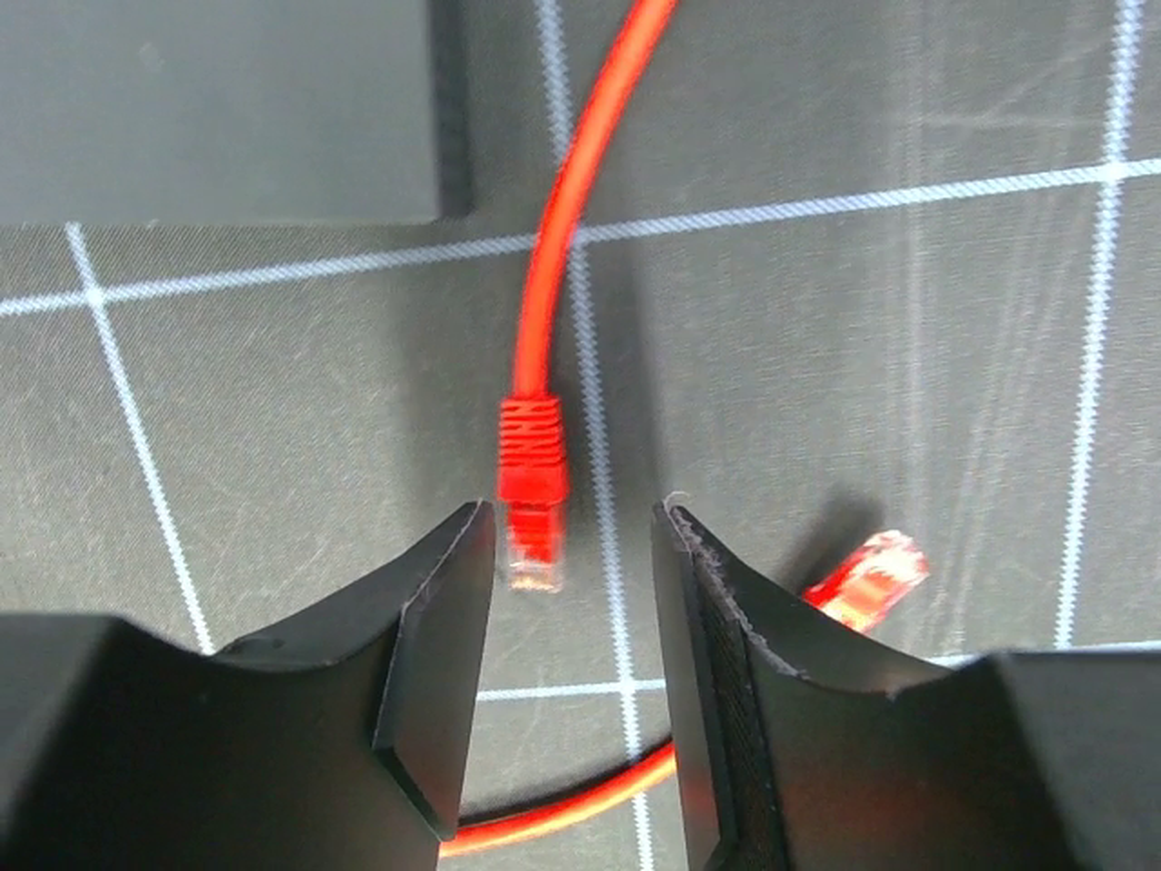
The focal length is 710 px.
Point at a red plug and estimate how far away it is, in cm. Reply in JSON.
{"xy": [534, 472], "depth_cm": 14.7}
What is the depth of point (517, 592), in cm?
16.8
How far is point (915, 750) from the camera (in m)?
0.043
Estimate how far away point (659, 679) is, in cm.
17.4
